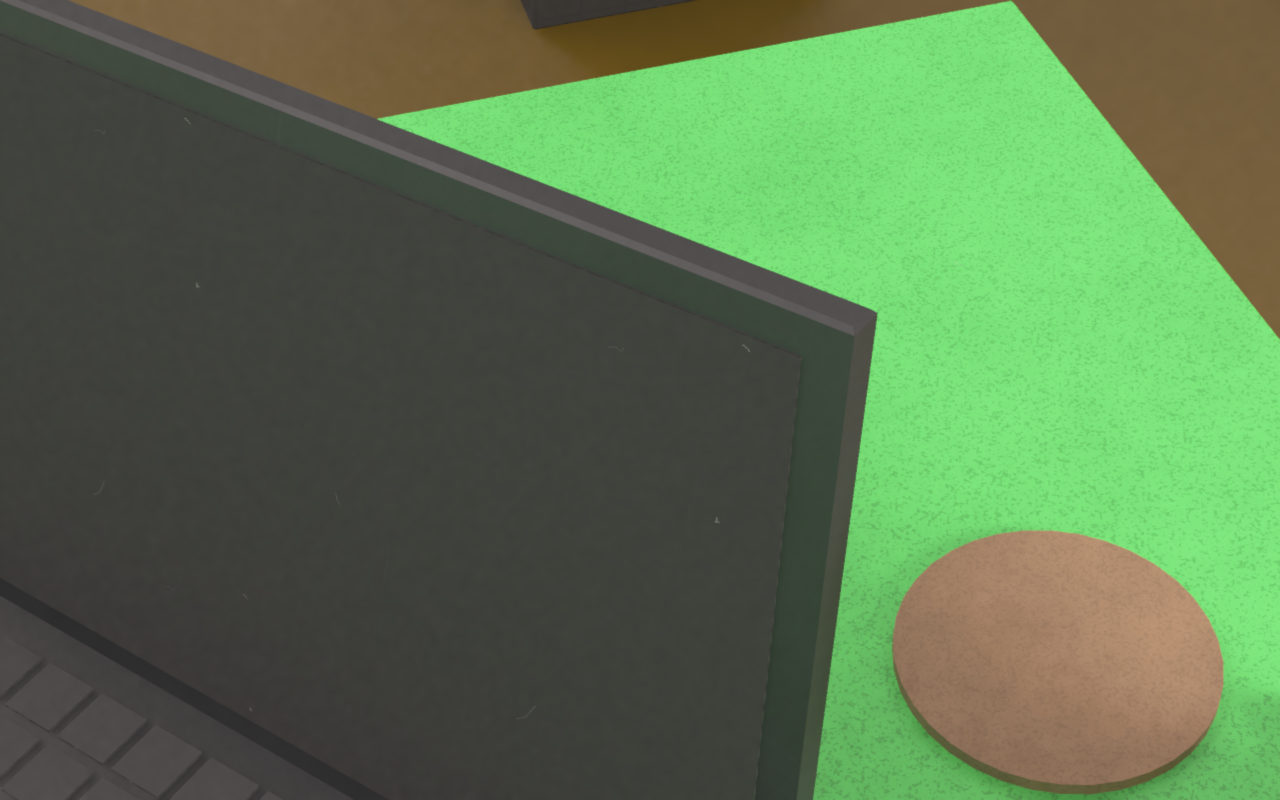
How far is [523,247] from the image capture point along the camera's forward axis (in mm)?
345

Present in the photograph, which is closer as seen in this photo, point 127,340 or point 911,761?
point 127,340

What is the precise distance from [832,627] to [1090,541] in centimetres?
20.4

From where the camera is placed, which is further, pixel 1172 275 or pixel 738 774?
pixel 1172 275

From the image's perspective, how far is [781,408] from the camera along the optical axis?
12.98 inches

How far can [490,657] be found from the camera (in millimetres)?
415

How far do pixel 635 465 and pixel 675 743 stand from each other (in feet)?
0.22

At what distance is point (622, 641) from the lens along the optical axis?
38.6cm

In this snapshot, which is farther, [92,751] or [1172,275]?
[1172,275]

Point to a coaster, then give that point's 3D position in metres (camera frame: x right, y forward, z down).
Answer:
(1057, 662), at (0.110, 0.513, 0.069)

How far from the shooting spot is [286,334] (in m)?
0.40

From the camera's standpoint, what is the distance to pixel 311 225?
0.38 m

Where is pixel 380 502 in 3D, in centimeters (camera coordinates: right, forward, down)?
(-5.4, 40.9, 2.1)

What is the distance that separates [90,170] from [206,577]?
0.11 meters

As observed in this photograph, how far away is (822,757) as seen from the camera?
1.634 feet

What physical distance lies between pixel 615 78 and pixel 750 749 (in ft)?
1.28

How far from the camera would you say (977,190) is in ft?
2.19

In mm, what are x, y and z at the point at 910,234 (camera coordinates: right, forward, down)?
(90, 650, -55)
